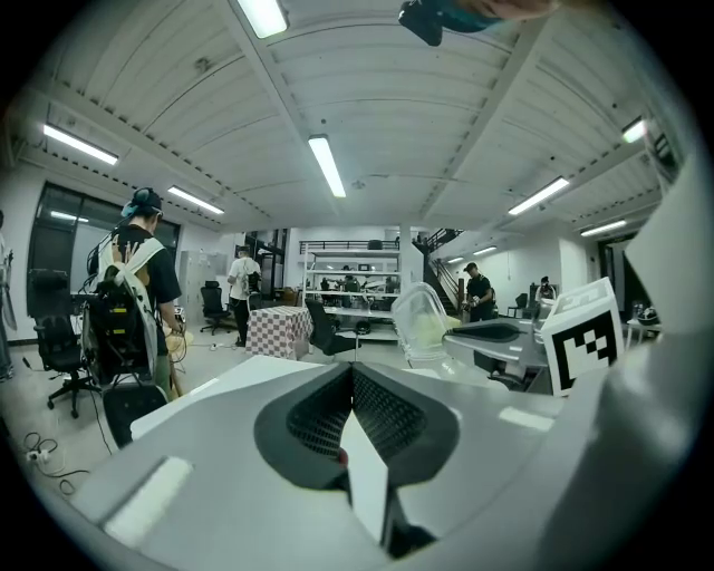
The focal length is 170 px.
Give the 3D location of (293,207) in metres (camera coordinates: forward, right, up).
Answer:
(3.487, -1.339, 1.717)

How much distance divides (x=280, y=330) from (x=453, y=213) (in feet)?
13.361

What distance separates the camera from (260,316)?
6.469 feet

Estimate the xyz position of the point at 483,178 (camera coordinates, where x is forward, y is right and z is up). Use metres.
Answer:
(1.996, 2.017, 1.645)

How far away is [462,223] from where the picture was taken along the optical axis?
355.2 cm

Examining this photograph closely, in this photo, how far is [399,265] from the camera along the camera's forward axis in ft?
11.711

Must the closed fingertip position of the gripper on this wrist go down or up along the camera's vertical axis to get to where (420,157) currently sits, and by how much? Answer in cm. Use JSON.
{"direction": "up", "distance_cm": 175.5}

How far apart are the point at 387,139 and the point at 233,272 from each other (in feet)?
9.545

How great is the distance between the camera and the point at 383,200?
313.3 centimetres

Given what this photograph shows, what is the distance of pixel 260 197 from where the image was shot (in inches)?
116.00

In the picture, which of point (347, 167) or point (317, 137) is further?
point (347, 167)

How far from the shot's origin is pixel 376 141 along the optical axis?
1661 mm

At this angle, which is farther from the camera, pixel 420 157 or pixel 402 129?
pixel 420 157

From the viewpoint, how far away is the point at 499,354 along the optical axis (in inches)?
5.12

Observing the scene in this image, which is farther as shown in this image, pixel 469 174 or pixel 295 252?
pixel 295 252

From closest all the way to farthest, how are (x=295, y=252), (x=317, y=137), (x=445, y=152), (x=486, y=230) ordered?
(x=317, y=137)
(x=445, y=152)
(x=486, y=230)
(x=295, y=252)

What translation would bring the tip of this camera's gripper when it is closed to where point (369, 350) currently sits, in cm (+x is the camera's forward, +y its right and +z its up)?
(275.5, 27.3, -112.0)

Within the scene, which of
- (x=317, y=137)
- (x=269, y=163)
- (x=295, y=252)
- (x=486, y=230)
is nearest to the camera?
(x=317, y=137)

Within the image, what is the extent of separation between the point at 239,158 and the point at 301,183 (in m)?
1.072

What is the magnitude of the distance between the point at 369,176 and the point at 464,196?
182.7cm

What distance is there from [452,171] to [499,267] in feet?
13.594

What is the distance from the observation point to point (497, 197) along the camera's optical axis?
239.6 cm

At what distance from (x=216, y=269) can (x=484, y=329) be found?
195.68 inches

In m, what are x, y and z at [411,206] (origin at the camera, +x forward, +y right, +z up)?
(3.299, 1.211, 1.647)

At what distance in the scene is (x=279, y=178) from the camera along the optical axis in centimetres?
239.9

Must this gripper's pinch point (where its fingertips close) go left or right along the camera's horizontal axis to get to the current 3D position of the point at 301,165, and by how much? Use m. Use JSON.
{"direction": "left", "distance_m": 0.761}

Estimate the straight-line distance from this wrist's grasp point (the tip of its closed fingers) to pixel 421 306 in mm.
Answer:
162
